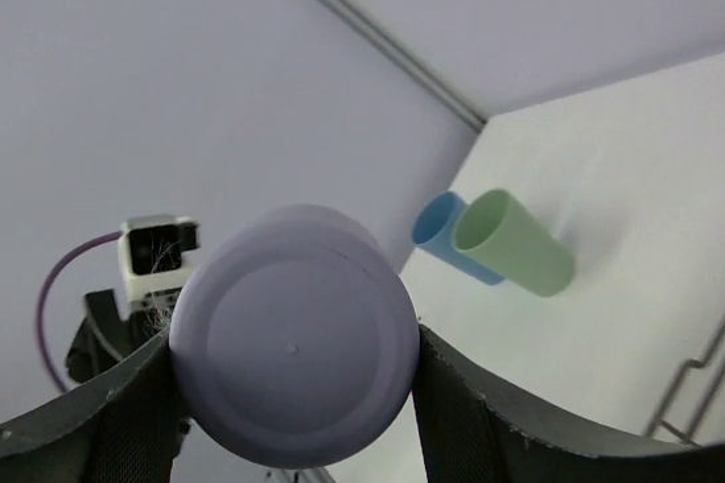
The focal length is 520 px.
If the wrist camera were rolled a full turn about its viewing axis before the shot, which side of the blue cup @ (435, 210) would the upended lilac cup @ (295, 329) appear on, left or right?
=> left
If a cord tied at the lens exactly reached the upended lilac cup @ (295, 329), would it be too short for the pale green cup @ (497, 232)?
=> yes
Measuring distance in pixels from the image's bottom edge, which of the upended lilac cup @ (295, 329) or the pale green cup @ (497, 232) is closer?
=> the upended lilac cup
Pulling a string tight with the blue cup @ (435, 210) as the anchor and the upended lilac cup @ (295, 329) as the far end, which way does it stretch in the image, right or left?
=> left
